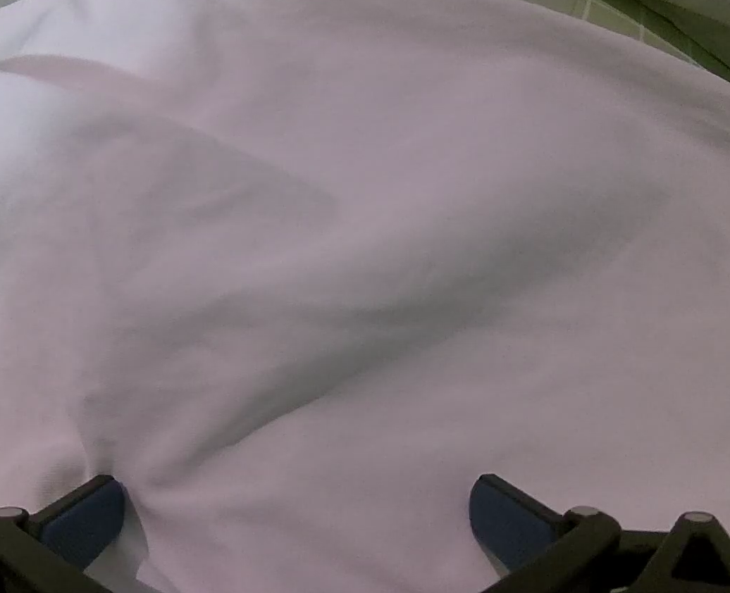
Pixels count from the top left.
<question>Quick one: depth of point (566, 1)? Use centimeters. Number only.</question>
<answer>27.6</answer>
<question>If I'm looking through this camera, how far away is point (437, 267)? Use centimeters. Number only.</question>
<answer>16.0</answer>
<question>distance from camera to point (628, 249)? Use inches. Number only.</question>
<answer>7.2</answer>
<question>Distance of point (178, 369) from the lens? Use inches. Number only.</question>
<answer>5.7</answer>
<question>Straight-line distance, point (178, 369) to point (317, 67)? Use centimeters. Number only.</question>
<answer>13.6</answer>
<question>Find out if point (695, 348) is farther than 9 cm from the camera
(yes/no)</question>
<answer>Yes.</answer>
